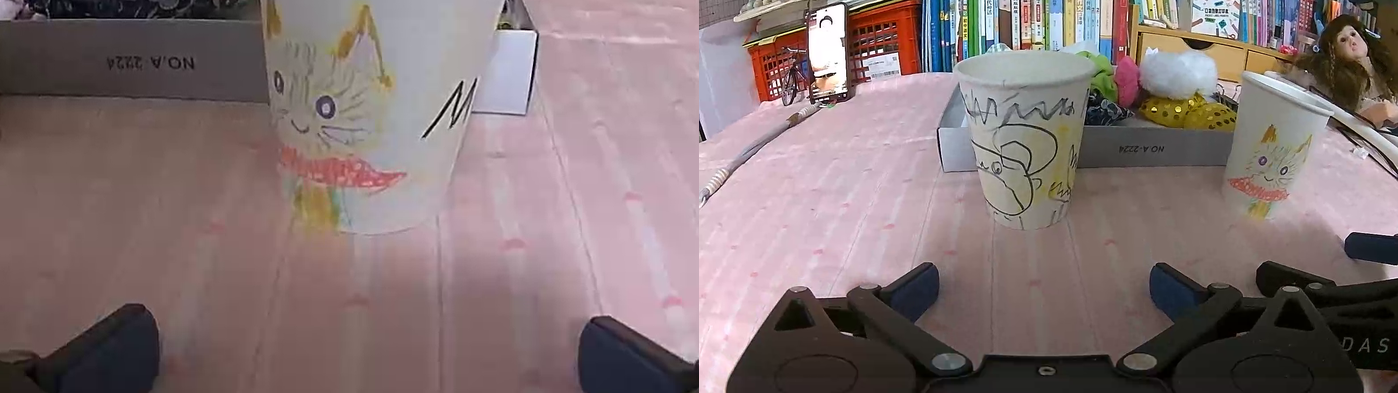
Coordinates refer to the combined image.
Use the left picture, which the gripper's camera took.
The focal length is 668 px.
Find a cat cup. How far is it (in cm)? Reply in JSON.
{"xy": [376, 63], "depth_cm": 16.3}
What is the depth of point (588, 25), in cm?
34.1
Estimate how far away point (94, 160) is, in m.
0.219
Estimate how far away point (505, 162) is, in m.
0.226
